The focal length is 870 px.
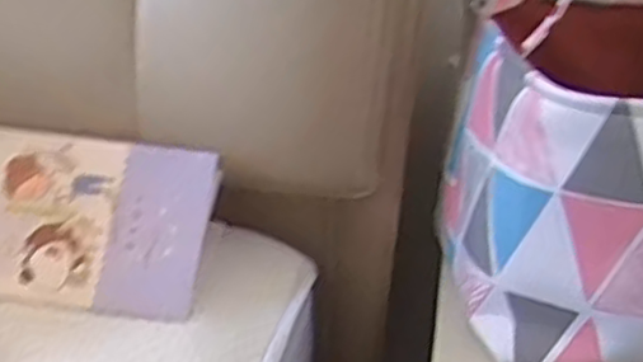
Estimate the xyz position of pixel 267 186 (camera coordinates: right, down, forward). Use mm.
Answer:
(-47, 5, 763)

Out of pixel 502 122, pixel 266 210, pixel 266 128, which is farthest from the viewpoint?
pixel 266 210

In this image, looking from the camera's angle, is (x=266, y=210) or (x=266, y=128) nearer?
(x=266, y=128)

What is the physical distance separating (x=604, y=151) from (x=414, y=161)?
52.6cm

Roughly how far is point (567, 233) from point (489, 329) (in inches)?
4.39

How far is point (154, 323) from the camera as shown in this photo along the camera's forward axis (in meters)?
0.659

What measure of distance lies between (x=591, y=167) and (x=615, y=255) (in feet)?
0.249

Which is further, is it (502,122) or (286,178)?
(286,178)

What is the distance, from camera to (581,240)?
0.619 m

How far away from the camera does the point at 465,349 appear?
0.681m

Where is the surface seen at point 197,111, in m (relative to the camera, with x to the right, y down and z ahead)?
(-0.099, -0.056, 0.713)

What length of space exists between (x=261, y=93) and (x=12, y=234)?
22.6 cm

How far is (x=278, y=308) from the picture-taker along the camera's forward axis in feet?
2.310

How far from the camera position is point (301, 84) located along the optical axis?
0.689m

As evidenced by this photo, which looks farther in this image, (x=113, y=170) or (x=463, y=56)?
(x=463, y=56)

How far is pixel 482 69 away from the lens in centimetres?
67.7

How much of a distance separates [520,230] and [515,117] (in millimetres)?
84

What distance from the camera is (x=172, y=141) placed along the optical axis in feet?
2.442

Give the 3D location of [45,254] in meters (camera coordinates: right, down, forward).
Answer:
(-0.216, 0.058, 0.694)

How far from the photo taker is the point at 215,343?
64.9cm

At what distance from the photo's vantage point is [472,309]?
688mm

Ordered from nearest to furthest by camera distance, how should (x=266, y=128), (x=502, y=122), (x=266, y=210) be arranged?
(x=502, y=122), (x=266, y=128), (x=266, y=210)

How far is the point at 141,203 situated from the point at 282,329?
151 millimetres
